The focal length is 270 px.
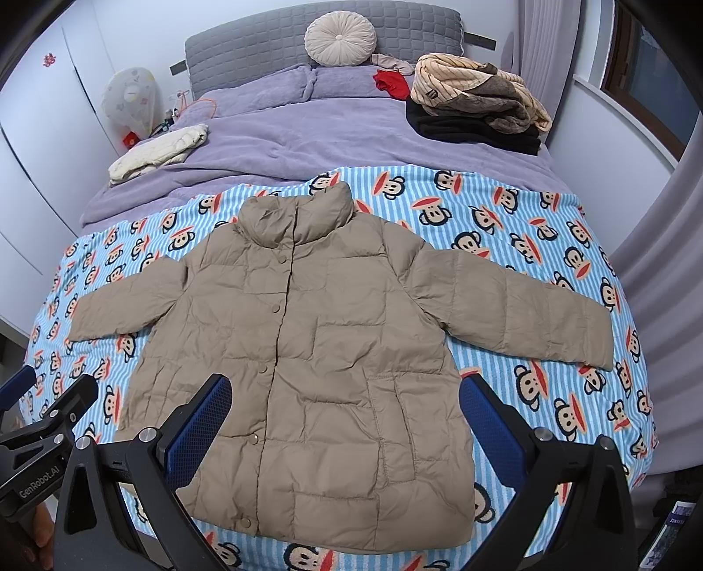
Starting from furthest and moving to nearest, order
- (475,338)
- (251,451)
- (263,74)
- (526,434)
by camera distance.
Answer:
1. (263,74)
2. (475,338)
3. (251,451)
4. (526,434)

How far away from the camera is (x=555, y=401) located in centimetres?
32.8

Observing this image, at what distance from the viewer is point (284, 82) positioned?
39.55 inches

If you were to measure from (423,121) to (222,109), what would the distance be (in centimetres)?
100.7

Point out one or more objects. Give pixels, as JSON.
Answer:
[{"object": "window", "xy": [650, 66]}]

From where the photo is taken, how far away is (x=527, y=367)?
0.358m

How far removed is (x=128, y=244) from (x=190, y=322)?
1.426 ft

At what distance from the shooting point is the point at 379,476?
0.910 ft

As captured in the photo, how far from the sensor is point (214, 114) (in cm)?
99.8

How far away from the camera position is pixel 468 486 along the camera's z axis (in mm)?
248

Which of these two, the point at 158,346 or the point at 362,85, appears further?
the point at 362,85

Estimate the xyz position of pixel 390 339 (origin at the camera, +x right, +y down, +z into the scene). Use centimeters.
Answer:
(6.3, 5.4, 36.7)

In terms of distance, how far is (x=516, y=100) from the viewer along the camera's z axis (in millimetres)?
501

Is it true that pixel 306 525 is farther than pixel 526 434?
Yes

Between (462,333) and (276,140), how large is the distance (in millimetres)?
759

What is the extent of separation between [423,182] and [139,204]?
0.889m

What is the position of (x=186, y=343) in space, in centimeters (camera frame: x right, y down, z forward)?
(-27.1, 7.4, 40.4)

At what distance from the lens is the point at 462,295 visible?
0.394 metres
